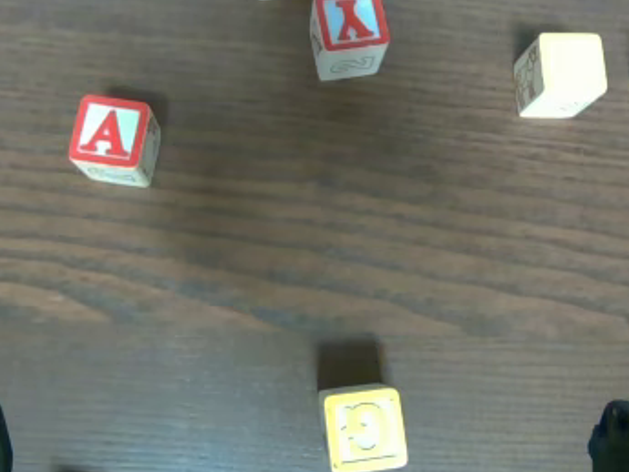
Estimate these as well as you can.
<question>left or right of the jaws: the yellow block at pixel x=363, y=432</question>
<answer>For the yellow block at pixel x=363, y=432, it's right.</answer>
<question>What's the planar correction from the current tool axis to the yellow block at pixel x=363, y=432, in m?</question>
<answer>It's 0.027 m to the right and 0.102 m down.</answer>
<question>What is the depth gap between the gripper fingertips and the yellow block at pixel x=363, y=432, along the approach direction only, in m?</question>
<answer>Approx. 0.101 m.</answer>
